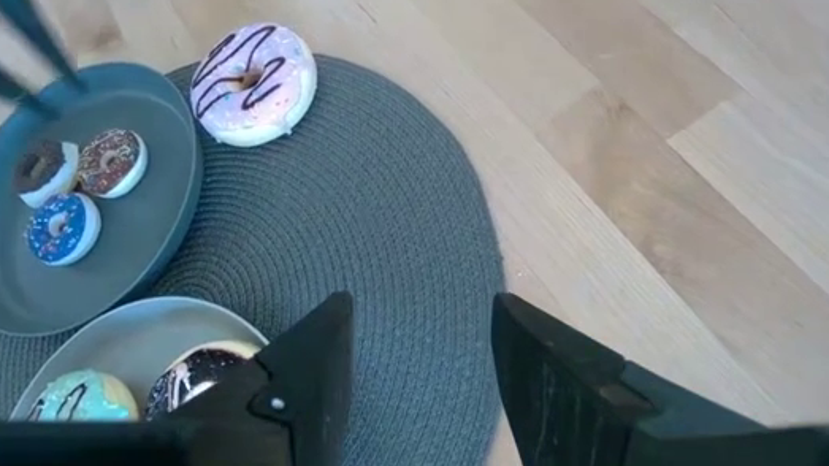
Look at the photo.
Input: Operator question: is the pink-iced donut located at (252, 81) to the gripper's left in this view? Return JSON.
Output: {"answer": true}
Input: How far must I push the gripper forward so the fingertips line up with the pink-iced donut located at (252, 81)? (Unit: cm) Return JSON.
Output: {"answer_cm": 23.0}
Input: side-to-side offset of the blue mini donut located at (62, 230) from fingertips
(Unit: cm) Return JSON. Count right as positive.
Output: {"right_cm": -21.9}
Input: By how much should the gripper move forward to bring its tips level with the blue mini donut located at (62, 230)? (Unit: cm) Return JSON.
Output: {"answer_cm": 21.6}
